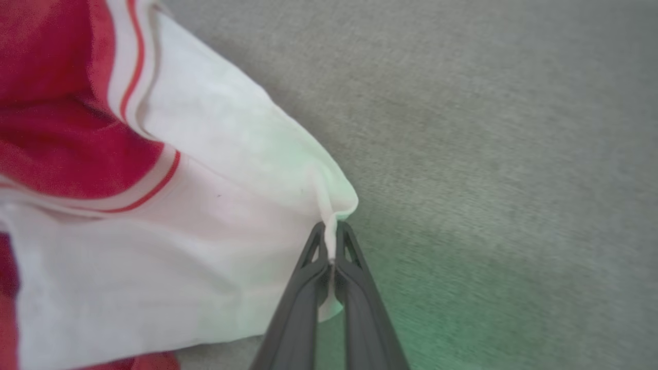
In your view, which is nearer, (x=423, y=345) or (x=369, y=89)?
(x=423, y=345)

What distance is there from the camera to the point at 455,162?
11.6 centimetres

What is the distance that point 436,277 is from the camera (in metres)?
0.11

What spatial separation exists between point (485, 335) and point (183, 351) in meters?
0.12

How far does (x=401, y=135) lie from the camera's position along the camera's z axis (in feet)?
0.40

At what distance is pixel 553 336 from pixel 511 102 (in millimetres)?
104

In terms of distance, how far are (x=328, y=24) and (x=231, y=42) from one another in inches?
2.19

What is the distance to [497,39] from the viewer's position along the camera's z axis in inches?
5.29

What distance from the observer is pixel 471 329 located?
0.10 metres

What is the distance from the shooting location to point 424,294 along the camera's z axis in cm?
10.5

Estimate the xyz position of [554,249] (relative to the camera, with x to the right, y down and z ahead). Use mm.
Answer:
(96, 27, 105)

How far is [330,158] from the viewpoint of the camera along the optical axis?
11.0cm

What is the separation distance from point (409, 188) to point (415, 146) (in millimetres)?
21

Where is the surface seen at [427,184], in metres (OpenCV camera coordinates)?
(0.044, 0.000, 0.115)

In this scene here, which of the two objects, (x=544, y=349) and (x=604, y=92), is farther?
(x=604, y=92)

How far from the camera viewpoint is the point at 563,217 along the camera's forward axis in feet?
0.35

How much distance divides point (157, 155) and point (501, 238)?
0.515ft

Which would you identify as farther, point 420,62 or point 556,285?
point 420,62

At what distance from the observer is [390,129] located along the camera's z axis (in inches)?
4.81

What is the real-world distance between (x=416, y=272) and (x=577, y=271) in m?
0.07

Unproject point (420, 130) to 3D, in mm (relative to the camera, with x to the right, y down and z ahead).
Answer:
(43, -26, 121)
